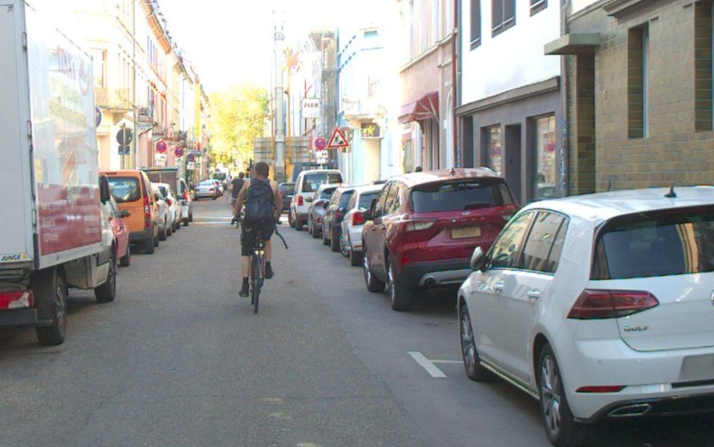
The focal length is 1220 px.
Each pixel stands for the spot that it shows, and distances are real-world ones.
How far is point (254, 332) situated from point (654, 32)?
26.0 ft

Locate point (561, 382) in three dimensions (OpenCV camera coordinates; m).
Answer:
(1.27, 0.94, 7.74)

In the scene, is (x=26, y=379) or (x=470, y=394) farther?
(x=26, y=379)

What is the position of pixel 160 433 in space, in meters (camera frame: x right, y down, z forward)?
(-1.21, 1.23, 7.46)

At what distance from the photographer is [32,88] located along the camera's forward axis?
34.9 ft

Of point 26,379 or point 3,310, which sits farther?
point 3,310

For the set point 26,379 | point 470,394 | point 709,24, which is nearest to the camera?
point 470,394

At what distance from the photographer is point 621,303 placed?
23.5 ft

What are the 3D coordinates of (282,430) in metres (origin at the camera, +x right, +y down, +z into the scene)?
(-0.46, 1.23, 7.58)

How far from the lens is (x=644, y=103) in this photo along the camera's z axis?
18499 millimetres

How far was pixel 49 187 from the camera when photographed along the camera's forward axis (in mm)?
11088

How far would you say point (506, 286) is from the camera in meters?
8.79

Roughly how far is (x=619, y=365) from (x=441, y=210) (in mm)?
7929

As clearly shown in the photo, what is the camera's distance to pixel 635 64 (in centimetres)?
1847

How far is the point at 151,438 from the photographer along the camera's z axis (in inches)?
289

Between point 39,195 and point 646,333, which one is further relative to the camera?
point 39,195

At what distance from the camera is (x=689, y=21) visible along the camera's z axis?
1602 cm

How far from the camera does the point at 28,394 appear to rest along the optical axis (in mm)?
9164

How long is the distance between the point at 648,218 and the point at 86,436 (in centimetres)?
360

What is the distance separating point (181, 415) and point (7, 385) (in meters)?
2.41

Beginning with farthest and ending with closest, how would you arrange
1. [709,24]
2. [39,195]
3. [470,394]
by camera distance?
[709,24], [39,195], [470,394]

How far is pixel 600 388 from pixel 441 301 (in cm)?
956

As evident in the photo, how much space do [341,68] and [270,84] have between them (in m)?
4.48
